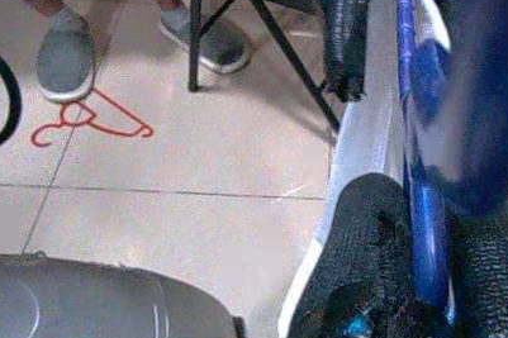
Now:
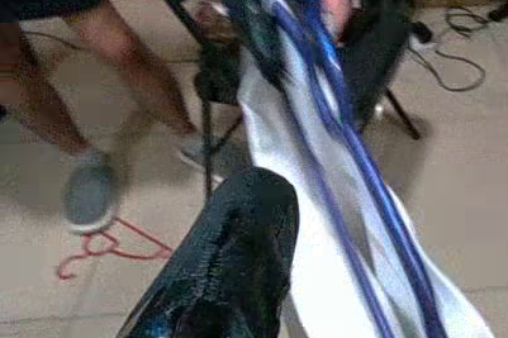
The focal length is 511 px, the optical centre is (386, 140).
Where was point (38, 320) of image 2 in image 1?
[15, 185]
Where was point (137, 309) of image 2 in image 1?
on the gripper
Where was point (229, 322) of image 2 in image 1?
on the gripper
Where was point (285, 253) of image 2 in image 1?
on the gripper
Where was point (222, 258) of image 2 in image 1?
on the gripper
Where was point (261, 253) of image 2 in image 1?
on the gripper
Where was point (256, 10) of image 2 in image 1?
moved
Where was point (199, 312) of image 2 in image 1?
on the gripper
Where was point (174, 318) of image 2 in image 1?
on the gripper
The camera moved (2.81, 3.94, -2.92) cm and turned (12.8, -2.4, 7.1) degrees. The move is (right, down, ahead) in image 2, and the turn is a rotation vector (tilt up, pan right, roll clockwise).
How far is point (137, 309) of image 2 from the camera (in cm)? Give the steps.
Match in image 1: it moves with the camera, so can't triangulate
Estimated depth ~ 6.4 cm
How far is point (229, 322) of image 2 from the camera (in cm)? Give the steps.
Match in image 1: it moves with the camera, so can't triangulate
Estimated depth ~ 6.3 cm
